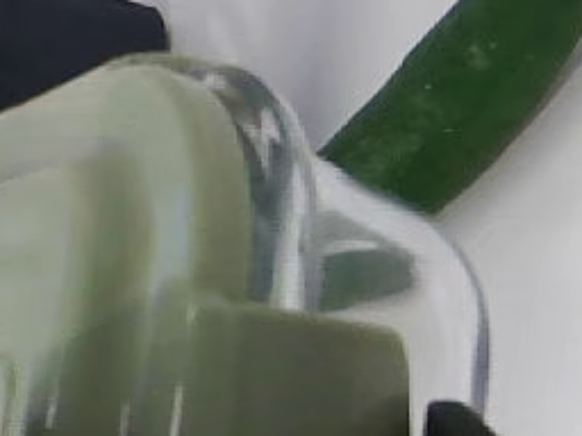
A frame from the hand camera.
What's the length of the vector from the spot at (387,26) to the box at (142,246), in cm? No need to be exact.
33 centimeters
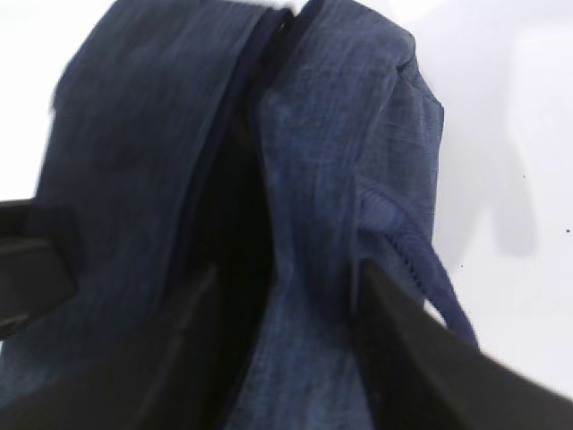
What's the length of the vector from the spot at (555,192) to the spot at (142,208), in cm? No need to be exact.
26 centimeters
